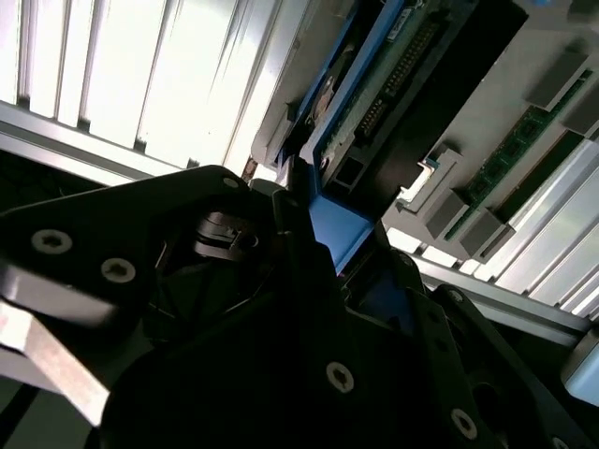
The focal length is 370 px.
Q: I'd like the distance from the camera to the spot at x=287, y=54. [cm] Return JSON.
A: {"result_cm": 23.9}
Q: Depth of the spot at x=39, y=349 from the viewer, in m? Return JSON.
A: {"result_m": 0.065}
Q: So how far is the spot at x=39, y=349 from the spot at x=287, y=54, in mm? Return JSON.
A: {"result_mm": 221}
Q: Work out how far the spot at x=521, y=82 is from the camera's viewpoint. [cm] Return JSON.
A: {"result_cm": 23.9}
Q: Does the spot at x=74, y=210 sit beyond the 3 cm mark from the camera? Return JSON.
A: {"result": true}
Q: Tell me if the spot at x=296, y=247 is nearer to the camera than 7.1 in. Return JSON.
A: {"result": true}
